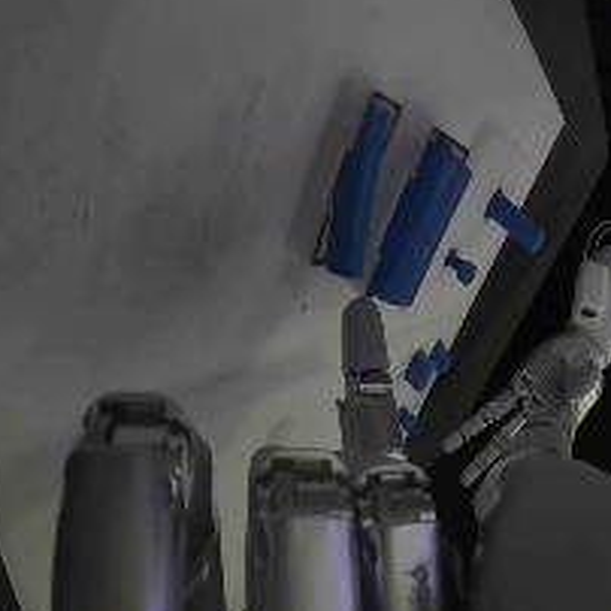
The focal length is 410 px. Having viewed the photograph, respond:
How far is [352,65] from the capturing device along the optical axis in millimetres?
145

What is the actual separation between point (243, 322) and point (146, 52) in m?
0.094

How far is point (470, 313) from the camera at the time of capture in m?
0.403

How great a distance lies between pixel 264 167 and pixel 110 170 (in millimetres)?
53

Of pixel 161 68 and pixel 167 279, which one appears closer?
pixel 161 68

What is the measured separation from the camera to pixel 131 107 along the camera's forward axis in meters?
0.103

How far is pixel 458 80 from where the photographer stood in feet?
0.618

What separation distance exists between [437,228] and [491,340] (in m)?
0.419

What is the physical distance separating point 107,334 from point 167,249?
2.8 cm

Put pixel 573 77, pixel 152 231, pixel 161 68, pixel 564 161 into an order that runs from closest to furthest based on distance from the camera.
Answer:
pixel 161 68 → pixel 152 231 → pixel 573 77 → pixel 564 161

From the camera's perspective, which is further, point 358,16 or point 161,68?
point 358,16

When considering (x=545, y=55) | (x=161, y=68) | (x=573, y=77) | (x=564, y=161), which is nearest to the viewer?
(x=161, y=68)

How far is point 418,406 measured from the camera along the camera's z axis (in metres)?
0.421

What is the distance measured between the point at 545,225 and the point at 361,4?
0.430 meters

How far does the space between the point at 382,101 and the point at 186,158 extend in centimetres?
6.9

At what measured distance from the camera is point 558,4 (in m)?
0.215

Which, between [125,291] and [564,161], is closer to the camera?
[125,291]

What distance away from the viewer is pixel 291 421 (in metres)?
0.228

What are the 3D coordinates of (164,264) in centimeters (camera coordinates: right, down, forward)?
(-4.6, -1.1, 13.4)

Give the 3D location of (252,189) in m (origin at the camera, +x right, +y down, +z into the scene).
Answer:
(-0.019, -0.032, 0.145)

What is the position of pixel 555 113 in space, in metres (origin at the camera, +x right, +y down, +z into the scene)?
(0.200, -0.144, 0.299)

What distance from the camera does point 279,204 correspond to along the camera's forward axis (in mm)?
157

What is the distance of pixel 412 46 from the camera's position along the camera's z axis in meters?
0.158
